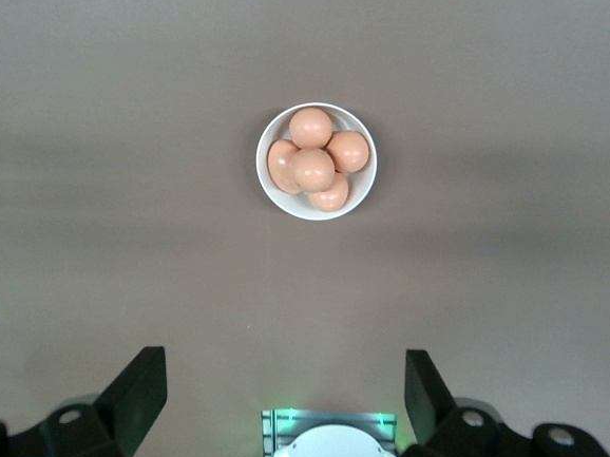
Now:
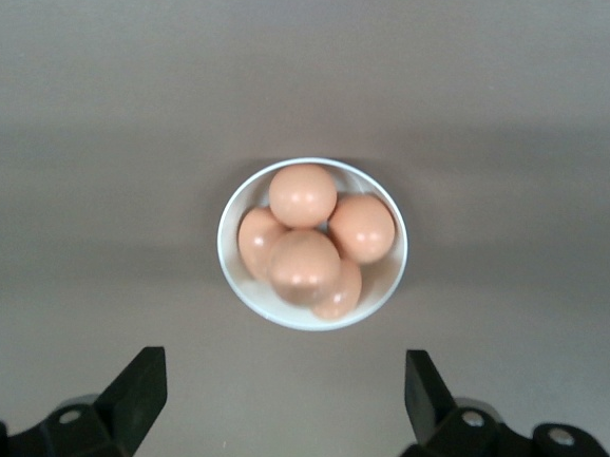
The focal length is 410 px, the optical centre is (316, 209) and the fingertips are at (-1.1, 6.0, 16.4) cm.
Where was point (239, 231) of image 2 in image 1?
[268, 155]
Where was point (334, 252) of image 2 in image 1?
[330, 160]
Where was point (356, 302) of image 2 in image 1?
[344, 199]
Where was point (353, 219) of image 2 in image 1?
[342, 142]
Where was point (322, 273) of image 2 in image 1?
[323, 170]
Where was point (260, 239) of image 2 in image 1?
[282, 159]
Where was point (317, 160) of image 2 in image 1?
[321, 104]
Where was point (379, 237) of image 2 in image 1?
[358, 154]
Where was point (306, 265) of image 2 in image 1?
[313, 164]
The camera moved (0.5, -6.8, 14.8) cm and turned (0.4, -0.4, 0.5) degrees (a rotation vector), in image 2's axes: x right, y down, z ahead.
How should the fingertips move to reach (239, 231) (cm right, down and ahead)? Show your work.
Match in image 1: (268, 155)
Lens distortion: small
Without the rotation = (268, 155) rotated by (-0.4, 0.4, -0.5) degrees = (270, 158)
Parallax in y = 158 - 231 = -73 px
Pixels from centre = 158 - 209 = -51 px
Depth = (focal length * move down - pixels from centre * move ahead) / parallax = (410 * (-6.8) - (-51) * 14.8) / (-73) = (-2788 - (-754.8)) / (-73) = -2033.2 / (-73) = 27.9 cm
Right of the camera = (x - centre x) * depth / focal length = (239 - 316) * 27.9 / 410 = -5.2 cm
Down from the camera = (y - centre y) * depth / focal length = (231 - 209) * 27.9 / 410 = 1.5 cm
Offset = (right, down, depth) - fingertips = (-5.2, 1.5, 27.9) - (-1.1, 6.0, 16.4) = (-4.1, -4.5, 11.5) cm
Between the fingers? no
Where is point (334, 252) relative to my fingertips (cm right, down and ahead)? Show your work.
Match in image 1: (330, 160)
Lens distortion: small
Without the rotation = (330, 160) rotated by (-0.4, 0.4, -0.5) degrees = (332, 163)
Parallax in y = 163 - 252 = -89 px
Pixels from centre = 163 - 209 = -46 px
Depth = (focal length * move down - pixels from centre * move ahead) / parallax = (410 * (-6.8) - (-46) * 14.8) / (-89) = (-2788 - (-680.8)) / (-89) = -2107.2 / (-89) = 23.7 cm
Right of the camera = (x - centre x) * depth / focal length = (334 - 316) * 23.7 / 410 = 1.0 cm
Down from the camera = (y - centre y) * depth / focal length = (252 - 209) * 23.7 / 410 = 2.5 cm
Offset = (right, down, depth) - fingertips = (1.0, 2.5, 23.7) - (-1.1, 6.0, 16.4) = (2.1, -3.5, 7.3) cm
Between the fingers? no
